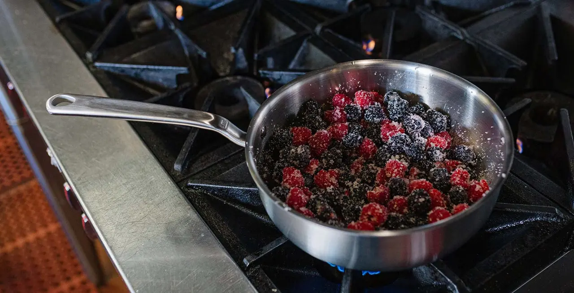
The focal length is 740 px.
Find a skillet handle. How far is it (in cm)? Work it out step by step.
Position in the image: (142, 114)
Endpoints: (47, 100), (245, 135)
Size in pixels = √((245 - 47)² + (135 - 100)²) = 201 px
Real size ≈ 18.9 cm
Depth = focal length × real size / size in pixels = 740 × 18.9 / 201 = 69.6 cm
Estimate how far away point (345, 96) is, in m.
0.76
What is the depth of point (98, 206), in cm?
73.4
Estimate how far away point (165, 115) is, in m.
0.68
